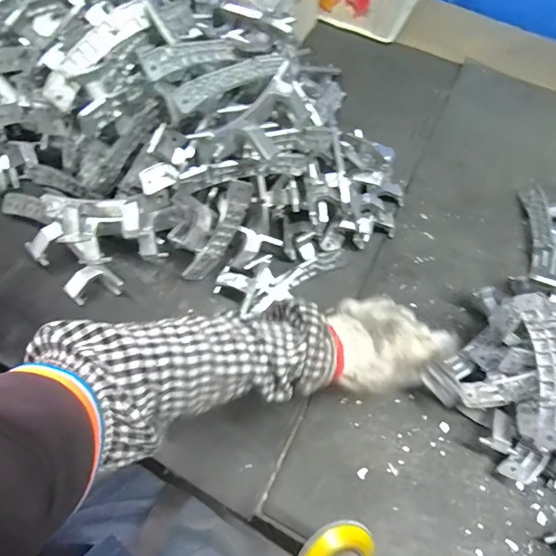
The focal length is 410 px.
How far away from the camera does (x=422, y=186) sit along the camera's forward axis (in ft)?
2.062

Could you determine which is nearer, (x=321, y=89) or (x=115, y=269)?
(x=115, y=269)

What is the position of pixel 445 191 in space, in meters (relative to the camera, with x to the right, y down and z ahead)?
(0.255, -0.133, 0.627)

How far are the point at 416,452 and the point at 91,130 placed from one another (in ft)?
1.715

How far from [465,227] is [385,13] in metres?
0.411

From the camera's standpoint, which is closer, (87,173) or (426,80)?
(87,173)

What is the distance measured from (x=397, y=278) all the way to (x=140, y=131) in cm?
38.4

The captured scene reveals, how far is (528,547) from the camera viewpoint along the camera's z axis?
0.430 meters

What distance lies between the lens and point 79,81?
46.1 centimetres

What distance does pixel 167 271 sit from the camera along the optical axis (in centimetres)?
55.3

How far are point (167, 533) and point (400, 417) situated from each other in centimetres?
28.2

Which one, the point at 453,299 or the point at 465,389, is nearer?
the point at 465,389

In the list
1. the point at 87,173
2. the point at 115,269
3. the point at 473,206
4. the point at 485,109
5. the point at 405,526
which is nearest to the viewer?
the point at 405,526

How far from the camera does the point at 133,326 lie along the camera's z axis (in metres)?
0.335

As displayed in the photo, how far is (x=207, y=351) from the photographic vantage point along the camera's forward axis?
1.107 feet

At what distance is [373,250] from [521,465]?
307mm

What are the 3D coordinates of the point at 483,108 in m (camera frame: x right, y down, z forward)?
(0.347, -0.288, 0.695)

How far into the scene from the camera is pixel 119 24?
0.466 m

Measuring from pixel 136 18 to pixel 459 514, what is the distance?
65.4cm

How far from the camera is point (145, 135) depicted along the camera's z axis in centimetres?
49.9

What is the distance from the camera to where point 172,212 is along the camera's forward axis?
20.41 inches

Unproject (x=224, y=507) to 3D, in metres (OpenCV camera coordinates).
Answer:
(-0.058, 0.246, 0.440)

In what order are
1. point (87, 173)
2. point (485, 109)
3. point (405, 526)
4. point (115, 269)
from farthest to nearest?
point (485, 109), point (115, 269), point (87, 173), point (405, 526)
